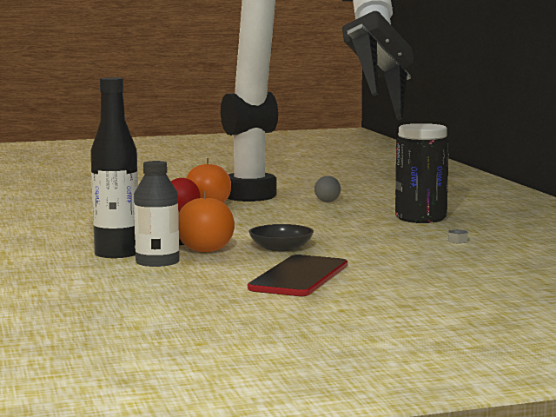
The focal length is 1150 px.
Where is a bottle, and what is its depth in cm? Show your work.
Location: (113, 176)
Edges: (111, 77), (117, 257)
Size in the image = sqrt((117 - 111)**2 + (257 - 77)**2) = 180 px
Physical size ~ 23.3 cm
Distance from the camera = focal length * physical size / size in the image = 1150 * 23.3 / 180 = 148.9 cm
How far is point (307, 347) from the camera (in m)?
1.139
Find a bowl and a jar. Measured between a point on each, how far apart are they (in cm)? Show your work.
Bowl: pixel (286, 232), depth ~ 158.4 cm
Jar: pixel (421, 173), depth ~ 168.1 cm
Offset in the image plane ~ 21.6 cm
Depth offset = 168.1 - 158.4 = 9.7 cm
Total distance = sqrt(offset in the image plane**2 + depth offset**2) = sqrt(21.6**2 + 9.7**2) = 23.7 cm
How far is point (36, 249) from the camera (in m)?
1.548
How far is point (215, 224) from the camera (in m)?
1.496
